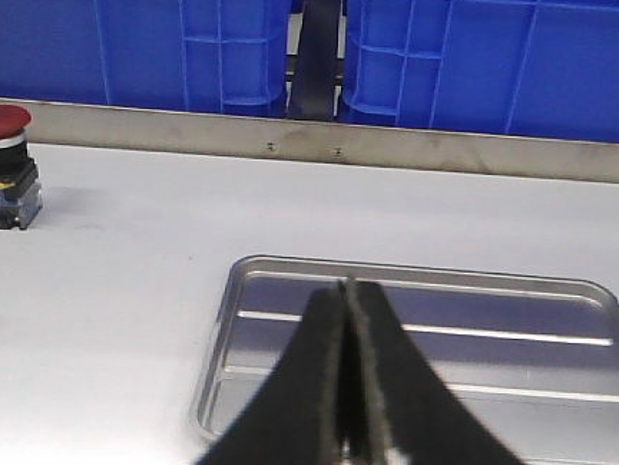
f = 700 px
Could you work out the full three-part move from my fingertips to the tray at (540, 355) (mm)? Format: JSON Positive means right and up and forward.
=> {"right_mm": 110, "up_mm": -175, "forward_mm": 230}
